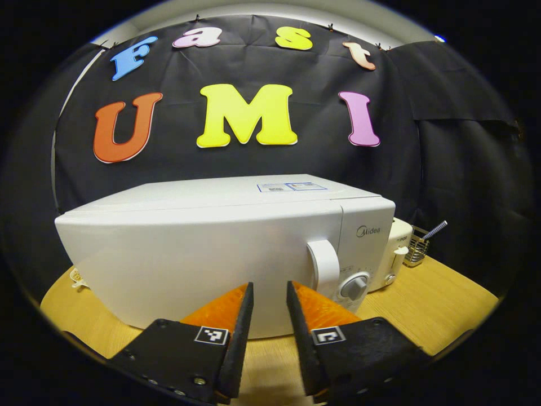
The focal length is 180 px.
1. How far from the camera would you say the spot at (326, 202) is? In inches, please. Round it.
6 inches.
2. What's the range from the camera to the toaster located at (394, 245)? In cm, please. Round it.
25 centimetres.
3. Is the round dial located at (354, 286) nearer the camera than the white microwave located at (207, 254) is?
No.
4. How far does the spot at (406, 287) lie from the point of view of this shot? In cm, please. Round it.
27 centimetres.
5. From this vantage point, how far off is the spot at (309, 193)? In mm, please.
175 millimetres.
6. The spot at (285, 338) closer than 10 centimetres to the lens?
No.
